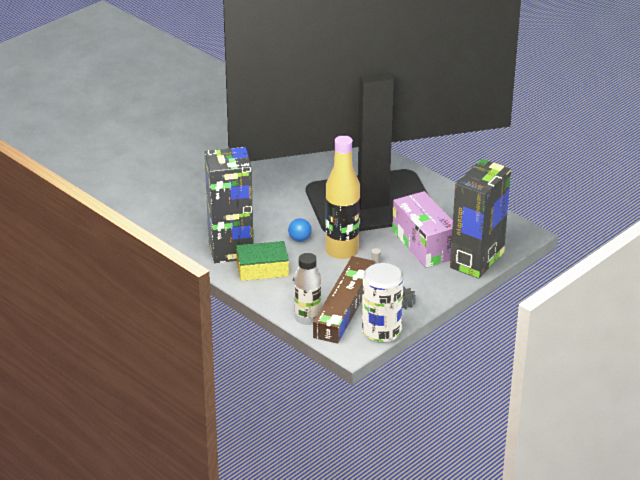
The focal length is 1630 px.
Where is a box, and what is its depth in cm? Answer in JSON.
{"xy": [423, 228], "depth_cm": 285.8}
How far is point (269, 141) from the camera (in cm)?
290.7
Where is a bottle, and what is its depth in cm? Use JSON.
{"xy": [307, 289], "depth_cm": 270.7}
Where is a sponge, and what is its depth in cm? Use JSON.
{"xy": [262, 260], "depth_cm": 283.4}
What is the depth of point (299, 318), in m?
2.749
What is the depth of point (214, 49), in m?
5.361
